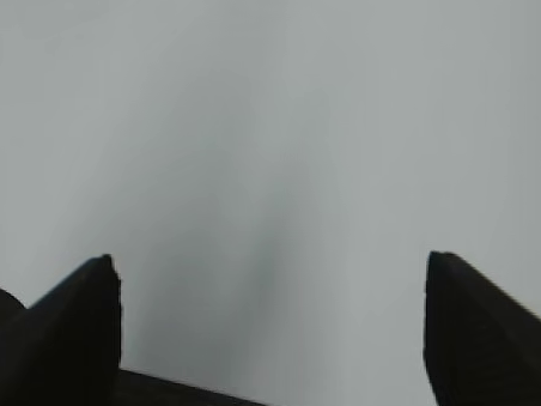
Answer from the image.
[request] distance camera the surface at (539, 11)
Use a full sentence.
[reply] The range from the camera to the surface at (539, 11) is 39.8 centimeters.
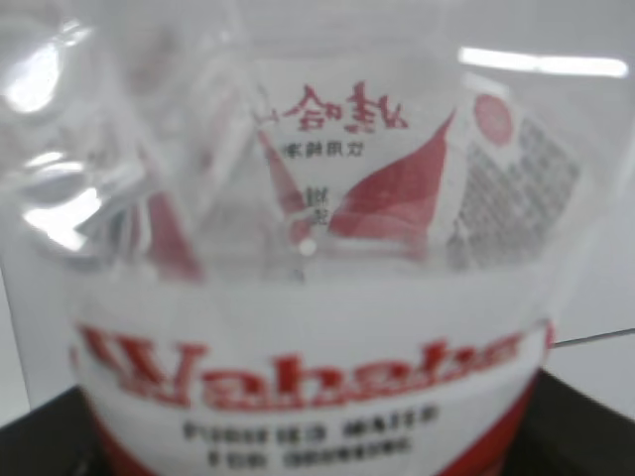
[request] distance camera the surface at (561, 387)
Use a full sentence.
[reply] The range from the camera to the surface at (561, 387) is 7.7 centimeters.
